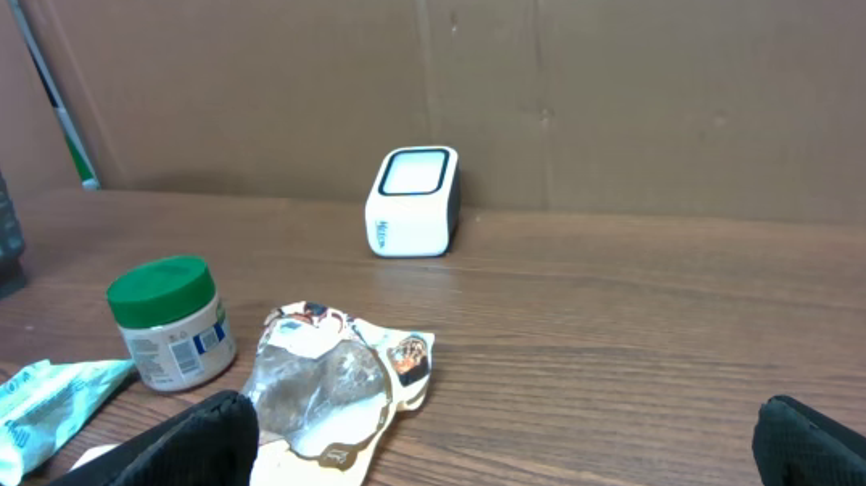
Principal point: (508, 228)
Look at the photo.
### Please report the offset of the barcode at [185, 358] from the fingertips as a signed x, y, z triple in inches along the camera axes x forward, y right, z up.
(11.2, -9.3, -2.4)

